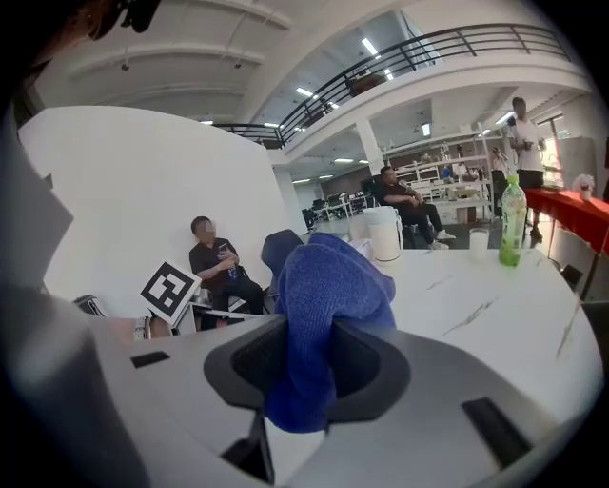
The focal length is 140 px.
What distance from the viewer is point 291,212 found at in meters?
5.254

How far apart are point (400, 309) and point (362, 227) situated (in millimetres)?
965

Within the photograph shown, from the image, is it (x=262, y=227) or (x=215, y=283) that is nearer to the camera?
(x=215, y=283)

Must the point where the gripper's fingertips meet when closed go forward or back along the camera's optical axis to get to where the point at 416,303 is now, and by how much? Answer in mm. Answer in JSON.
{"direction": "forward", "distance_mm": 141}

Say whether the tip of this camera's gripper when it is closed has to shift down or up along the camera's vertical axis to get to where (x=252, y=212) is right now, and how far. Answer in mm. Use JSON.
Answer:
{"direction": "up", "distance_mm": 454}

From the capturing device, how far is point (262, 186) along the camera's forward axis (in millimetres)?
1851

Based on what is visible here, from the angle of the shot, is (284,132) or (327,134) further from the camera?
(284,132)

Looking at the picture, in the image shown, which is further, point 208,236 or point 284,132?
point 284,132

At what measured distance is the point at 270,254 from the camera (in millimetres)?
1359

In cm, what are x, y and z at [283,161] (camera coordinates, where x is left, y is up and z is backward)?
(69.9, 234.4, -375.6)

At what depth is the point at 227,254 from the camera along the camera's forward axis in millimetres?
1187

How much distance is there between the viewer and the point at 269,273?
6.033 ft

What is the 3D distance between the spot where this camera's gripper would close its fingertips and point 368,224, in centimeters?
37.6

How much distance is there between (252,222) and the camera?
1.736m

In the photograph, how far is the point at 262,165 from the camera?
1.856m

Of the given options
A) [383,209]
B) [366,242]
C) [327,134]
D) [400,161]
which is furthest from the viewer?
[400,161]

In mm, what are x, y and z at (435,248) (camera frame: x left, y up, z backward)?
(-1667, -62, -1510)

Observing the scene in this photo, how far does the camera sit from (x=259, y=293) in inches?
46.07

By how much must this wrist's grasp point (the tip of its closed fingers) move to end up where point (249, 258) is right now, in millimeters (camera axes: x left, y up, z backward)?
(695, -133, -1564)

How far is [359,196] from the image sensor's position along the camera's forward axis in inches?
269.72

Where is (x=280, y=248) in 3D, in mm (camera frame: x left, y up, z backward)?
(260, -46, -1350)

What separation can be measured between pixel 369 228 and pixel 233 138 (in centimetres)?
214.0

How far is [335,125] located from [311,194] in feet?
13.630

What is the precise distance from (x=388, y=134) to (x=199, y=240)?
5.211 meters

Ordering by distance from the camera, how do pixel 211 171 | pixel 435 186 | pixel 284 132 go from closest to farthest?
pixel 211 171 < pixel 435 186 < pixel 284 132

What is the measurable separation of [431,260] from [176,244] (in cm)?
183.2

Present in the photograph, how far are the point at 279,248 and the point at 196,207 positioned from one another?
1.008 meters
